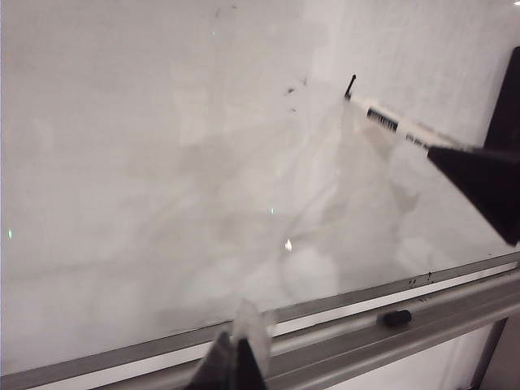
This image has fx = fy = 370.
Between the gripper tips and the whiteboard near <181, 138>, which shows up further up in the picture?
the whiteboard near <181, 138>

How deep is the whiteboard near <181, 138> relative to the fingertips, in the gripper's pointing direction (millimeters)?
196 millimeters

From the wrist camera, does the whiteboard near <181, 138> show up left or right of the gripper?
left

